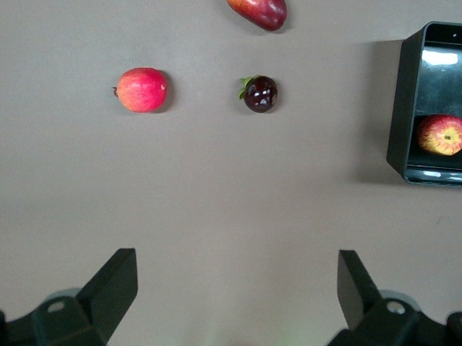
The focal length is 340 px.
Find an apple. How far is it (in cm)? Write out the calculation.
Position in the image: (443, 134)
Edges: (443, 114), (443, 154)
Size in the image = 154 - 114 = 40 px
Actual size ≈ 6.4 cm
Distance = focal length × actual size / size in the image = 340 × 6.4 / 40 = 54.4 cm
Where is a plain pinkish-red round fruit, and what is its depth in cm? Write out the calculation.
Position in the image: (141, 90)
Edges: (115, 90), (166, 90)
Size in the image = 166 - 115 = 51 px
Actual size ≈ 7.9 cm
Distance = focal length × actual size / size in the image = 340 × 7.9 / 51 = 52.7 cm
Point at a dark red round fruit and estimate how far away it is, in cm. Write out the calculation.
Position in the image: (258, 92)
Edges: (239, 94), (277, 94)
Size in the image = 277 - 239 = 38 px
Actual size ≈ 6.4 cm
Distance = focal length × actual size / size in the image = 340 × 6.4 / 38 = 57.3 cm
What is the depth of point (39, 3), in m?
0.592
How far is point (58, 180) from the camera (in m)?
0.637
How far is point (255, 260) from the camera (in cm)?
65.3
